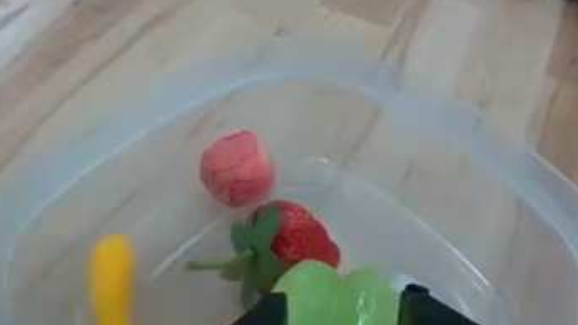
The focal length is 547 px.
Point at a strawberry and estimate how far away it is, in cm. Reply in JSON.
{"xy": [288, 236], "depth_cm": 17.6}
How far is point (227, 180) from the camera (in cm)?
20.9
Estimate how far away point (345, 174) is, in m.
0.24
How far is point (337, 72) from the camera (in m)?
0.28
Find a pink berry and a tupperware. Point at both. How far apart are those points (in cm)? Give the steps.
Pink berry: pixel (237, 167), depth ≈ 20.8 cm
Tupperware: pixel (554, 273), depth ≈ 22.1 cm
Offset in the image plane ≈ 13.4 cm
Depth offset = 22.1 − 20.8 = 1.3 cm
Total distance = √(offset in the image plane² + depth offset²) = √(13.4² + 1.3²) = 13.5 cm
